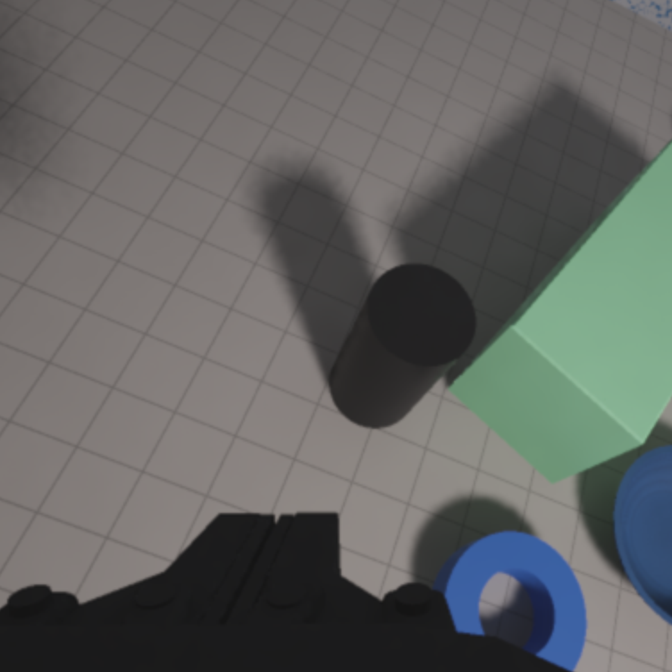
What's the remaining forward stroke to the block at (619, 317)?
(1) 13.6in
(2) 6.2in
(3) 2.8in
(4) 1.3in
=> (2)
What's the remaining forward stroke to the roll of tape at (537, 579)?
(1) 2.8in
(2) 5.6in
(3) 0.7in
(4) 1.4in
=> (2)
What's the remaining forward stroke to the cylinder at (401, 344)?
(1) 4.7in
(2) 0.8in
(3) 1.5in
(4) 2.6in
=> (1)
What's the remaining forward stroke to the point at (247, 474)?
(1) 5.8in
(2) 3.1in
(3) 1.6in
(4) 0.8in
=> (1)
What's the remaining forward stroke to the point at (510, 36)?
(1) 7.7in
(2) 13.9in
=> (2)
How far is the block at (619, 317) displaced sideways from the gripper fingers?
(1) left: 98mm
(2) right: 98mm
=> (2)
